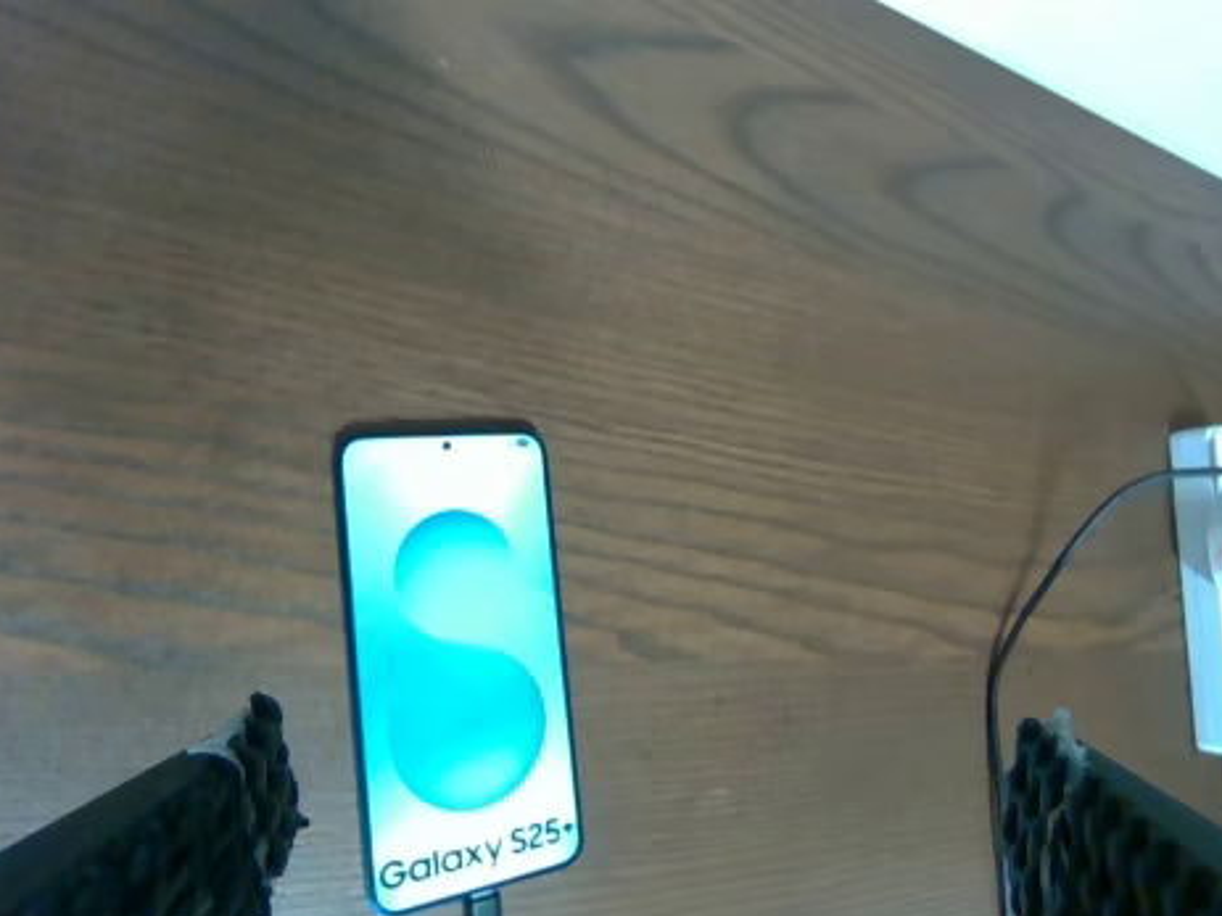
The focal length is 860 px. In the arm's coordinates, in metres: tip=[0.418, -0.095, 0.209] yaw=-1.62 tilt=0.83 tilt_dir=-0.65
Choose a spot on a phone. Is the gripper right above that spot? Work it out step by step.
Phone: pixel (444, 487)
Spot straight below the gripper: (303, 692)
Offset right in the picture ≈ 0.039 m
Offset up in the picture ≈ 0.069 m
Picture right, in the arm's axes = (cos(yaw), sin(yaw)) = (cos(-1.62), sin(-1.62)) = (-0.049, -0.999)
Picture up, in the arm's axes = (-sin(yaw), cos(yaw)) = (0.999, -0.049)
Move = offset right × picture right + offset up × picture up = 0.039 × (-0.049, -0.999) + 0.069 × (0.999, -0.049) = (0.067, -0.042) m
Goal = tip + move = (0.418, -0.095) + (0.067, -0.042) = (0.485, -0.137) m
Length of the move = √(0.067² + (-0.042)²) = 0.079 m
Lined up (within 0.02 m)? 0.079 ≥ 0.02, so no
